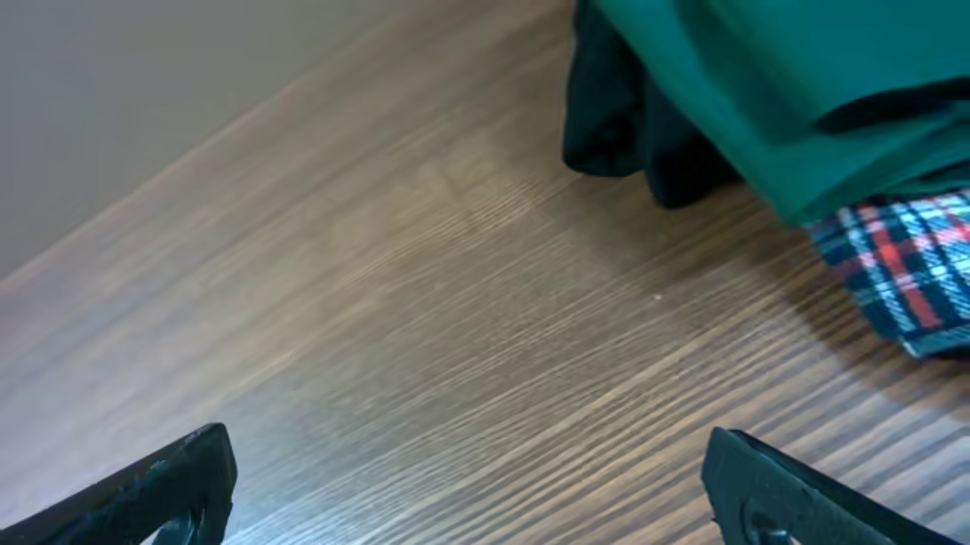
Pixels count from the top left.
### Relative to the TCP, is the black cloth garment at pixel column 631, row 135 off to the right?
Yes.

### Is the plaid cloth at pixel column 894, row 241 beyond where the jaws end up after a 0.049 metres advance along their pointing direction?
Yes.

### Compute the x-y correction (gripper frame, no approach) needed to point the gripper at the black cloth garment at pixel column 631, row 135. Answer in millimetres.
78 to the right and 29 up

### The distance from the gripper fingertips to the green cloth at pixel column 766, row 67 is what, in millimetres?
157

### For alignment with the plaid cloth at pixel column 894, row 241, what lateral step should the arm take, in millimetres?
140 to the right

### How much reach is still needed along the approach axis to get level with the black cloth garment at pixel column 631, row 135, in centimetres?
19.1

